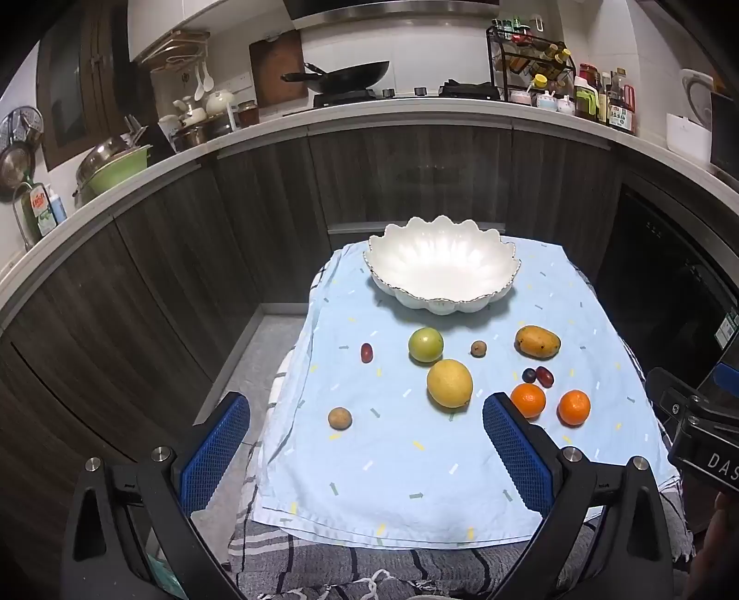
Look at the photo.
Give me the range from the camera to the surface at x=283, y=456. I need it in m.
Approximately 0.30 m
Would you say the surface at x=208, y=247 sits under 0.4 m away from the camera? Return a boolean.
False
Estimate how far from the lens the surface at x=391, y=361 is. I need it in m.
Approximately 0.40 m
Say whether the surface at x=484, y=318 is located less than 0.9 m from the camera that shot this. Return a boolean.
True
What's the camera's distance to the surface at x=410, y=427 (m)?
Approximately 0.32 m
